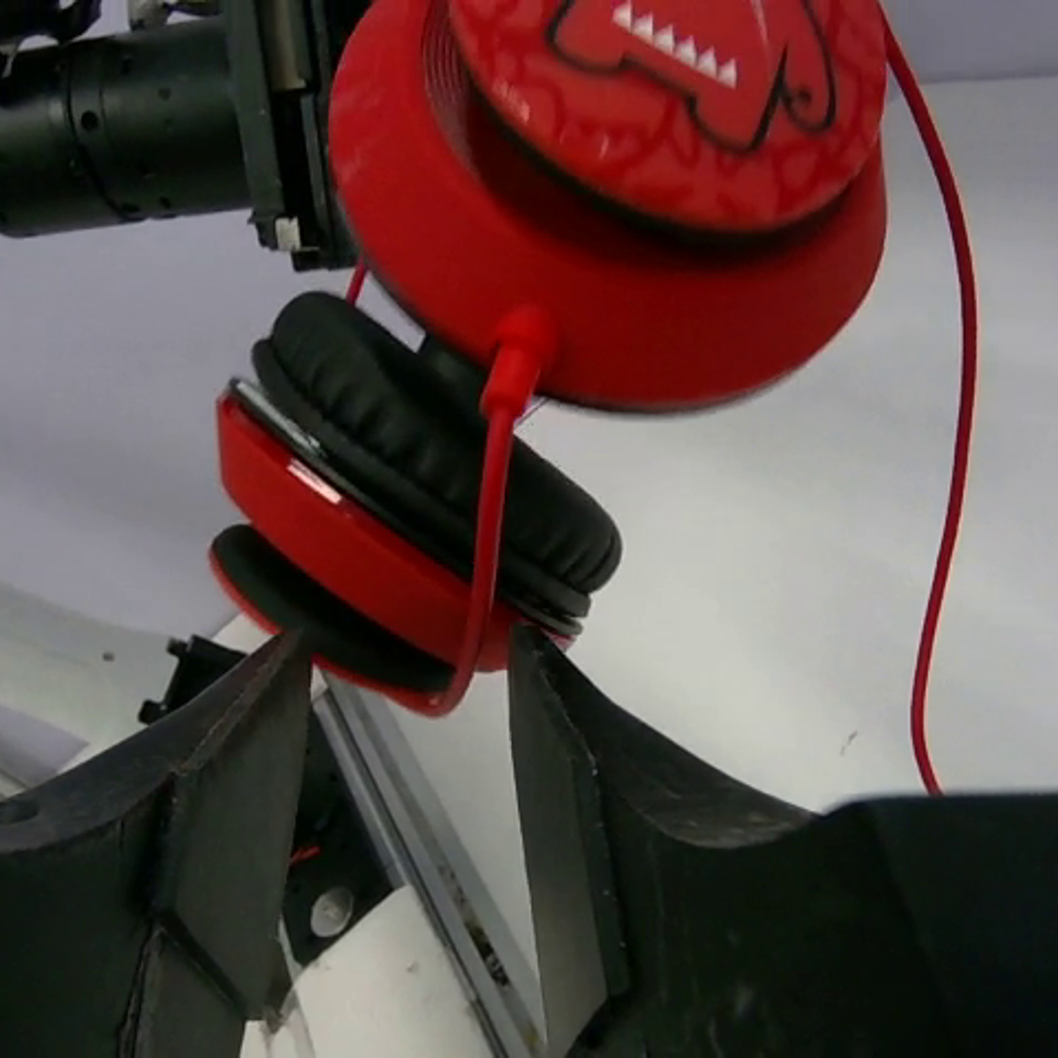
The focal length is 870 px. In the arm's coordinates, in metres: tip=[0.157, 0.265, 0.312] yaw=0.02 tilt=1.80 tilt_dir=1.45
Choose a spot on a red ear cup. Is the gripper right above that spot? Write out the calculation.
Red ear cup: pixel (671, 325)
Spot straight below the gripper: (408, 647)
Offset right in the picture: about 0.062 m
Offset up in the picture: about -0.001 m
Picture right, in the arm's axes = (cos(yaw), sin(yaw)) = (cos(0.02), sin(0.02)) = (1.000, 0.020)
Picture up, in the arm's axes = (-sin(yaw), cos(yaw)) = (-0.020, 1.000)
Move = offset right * picture right + offset up * picture up = 0.062 * (1.000, 0.020) + (-0.001) * (-0.020, 1.000) = (0.062, 0.000) m
New position = tip + move = (0.157, 0.265) + (0.062, 0.000) = (0.219, 0.265) m
Distance to move = sqrt(0.062^2 + 0.000^2) = 0.062 m
Lined up (within 0.02 m)? 0.062 >= 0.02, so no
